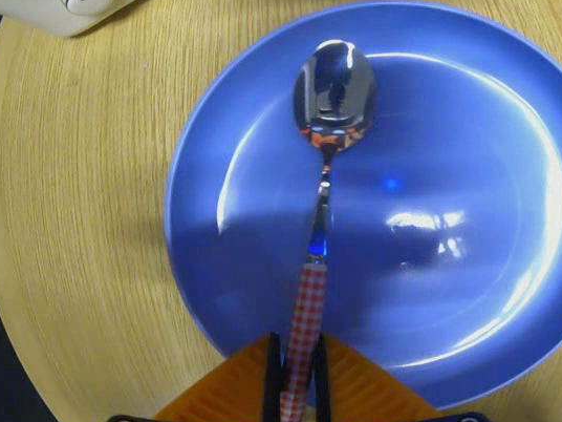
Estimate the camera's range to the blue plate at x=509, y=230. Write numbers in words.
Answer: Fourteen centimetres.
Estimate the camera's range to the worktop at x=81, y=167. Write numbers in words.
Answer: Nineteen centimetres.
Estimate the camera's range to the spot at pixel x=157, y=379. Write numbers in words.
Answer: Twenty centimetres.
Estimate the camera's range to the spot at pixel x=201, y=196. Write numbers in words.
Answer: Fifteen centimetres.
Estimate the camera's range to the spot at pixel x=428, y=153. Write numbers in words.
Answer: Fourteen centimetres.
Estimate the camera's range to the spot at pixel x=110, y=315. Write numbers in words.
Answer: Twenty centimetres.
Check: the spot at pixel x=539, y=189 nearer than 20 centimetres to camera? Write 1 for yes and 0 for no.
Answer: 1
